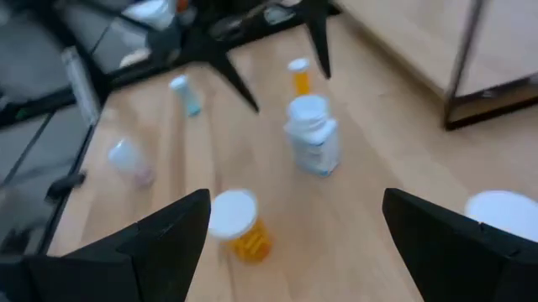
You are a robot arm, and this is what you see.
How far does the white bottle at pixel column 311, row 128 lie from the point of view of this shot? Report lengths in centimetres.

26.0 cm

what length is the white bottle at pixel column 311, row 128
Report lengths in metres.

0.091 m

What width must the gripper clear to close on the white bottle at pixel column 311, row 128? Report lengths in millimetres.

52 mm

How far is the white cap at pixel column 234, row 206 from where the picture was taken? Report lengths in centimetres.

22.6 cm

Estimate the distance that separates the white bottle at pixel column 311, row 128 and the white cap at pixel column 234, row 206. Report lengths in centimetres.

10.3 cm

